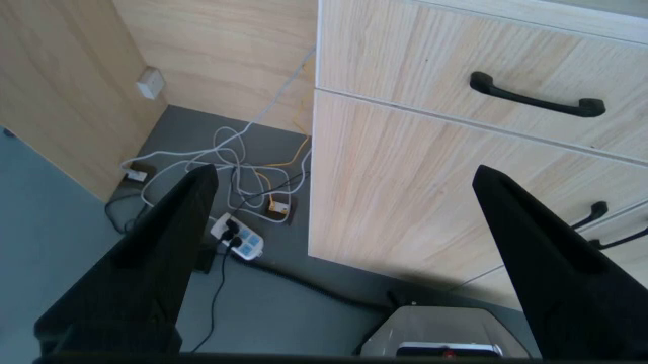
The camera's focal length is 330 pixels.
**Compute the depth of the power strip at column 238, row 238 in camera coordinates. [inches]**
38

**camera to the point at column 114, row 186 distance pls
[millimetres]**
1018

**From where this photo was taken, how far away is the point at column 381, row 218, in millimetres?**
623

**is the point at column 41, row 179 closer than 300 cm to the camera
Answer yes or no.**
yes

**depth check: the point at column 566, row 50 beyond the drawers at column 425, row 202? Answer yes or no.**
no

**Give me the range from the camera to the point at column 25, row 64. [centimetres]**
71

